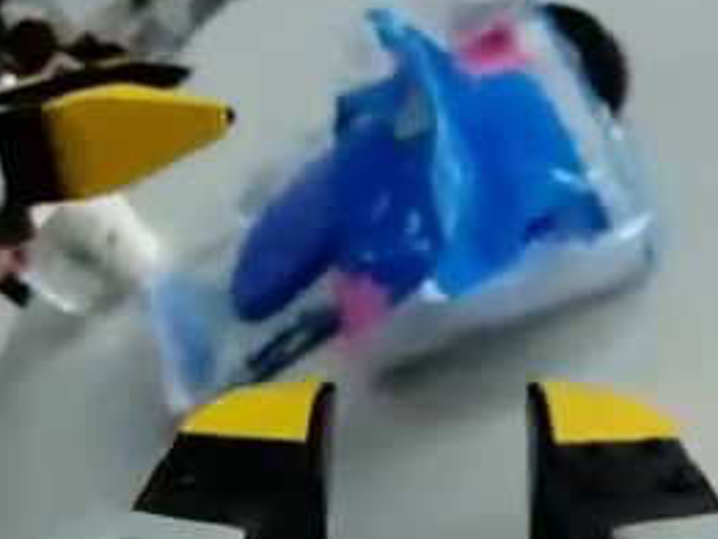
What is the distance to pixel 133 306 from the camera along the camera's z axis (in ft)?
1.276

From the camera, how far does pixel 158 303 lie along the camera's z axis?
0.985 ft

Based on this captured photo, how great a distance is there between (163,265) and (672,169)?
1.091 ft

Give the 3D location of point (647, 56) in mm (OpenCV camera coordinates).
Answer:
(115, -81, 200)

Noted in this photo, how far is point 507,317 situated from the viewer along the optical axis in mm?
165

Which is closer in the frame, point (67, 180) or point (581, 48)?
point (67, 180)

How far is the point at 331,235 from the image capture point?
0.255 meters

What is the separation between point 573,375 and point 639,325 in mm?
22

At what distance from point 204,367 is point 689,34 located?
0.254 metres

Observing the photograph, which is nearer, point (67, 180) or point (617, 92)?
point (67, 180)

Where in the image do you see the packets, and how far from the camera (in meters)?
(436, 202), 0.166 meters

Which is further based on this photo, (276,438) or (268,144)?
(268,144)

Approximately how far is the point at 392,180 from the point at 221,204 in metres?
0.216

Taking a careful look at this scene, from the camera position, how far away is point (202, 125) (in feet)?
0.457

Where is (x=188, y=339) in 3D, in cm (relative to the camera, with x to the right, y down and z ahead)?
(-8.4, 3.8, 28.3)

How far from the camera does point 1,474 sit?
1.242 ft

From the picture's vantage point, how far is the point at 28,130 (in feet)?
0.431

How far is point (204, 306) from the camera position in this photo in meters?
0.297
